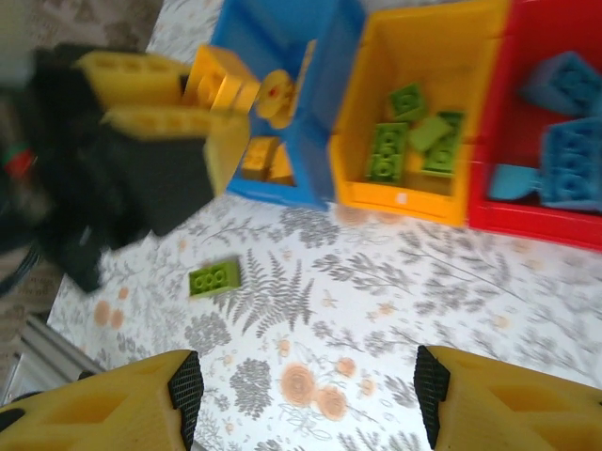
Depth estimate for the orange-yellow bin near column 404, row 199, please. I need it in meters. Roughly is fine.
0.33 m.
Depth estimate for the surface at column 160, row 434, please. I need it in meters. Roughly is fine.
0.07 m.
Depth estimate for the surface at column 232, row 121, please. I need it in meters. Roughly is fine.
0.17 m.
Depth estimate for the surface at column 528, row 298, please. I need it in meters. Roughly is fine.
0.30 m.
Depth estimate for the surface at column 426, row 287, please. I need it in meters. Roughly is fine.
0.34 m.
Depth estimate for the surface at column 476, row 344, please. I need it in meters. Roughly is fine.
0.31 m.
